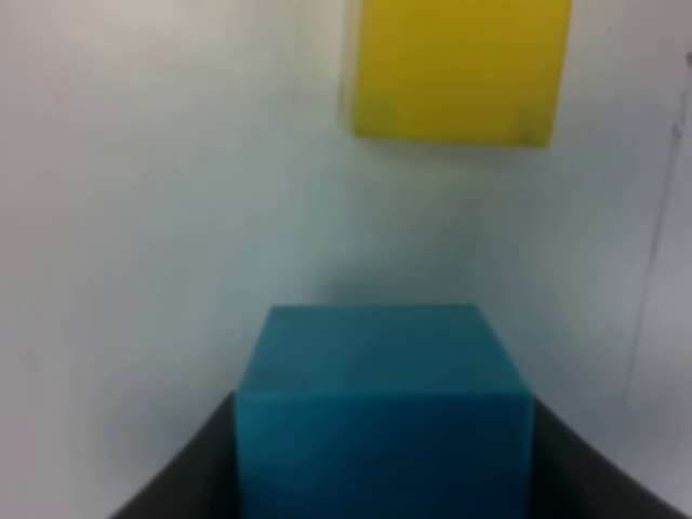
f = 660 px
The camera is separated from the surface at (x=506, y=453) by 3.8in.
Of the surface at (x=288, y=147) and the surface at (x=515, y=423), the shallower in depth is the surface at (x=515, y=423).
Of the surface at (x=652, y=185) and the surface at (x=5, y=107), the camera is closer to the surface at (x=5, y=107).
The distance separating the surface at (x=211, y=369) and the surface at (x=212, y=213) is roughly 1.7in.
By my estimate, the surface at (x=212, y=213) is 6.7in from the camera.
The photo places the surface at (x=211, y=369) at a depth of 7.1in.
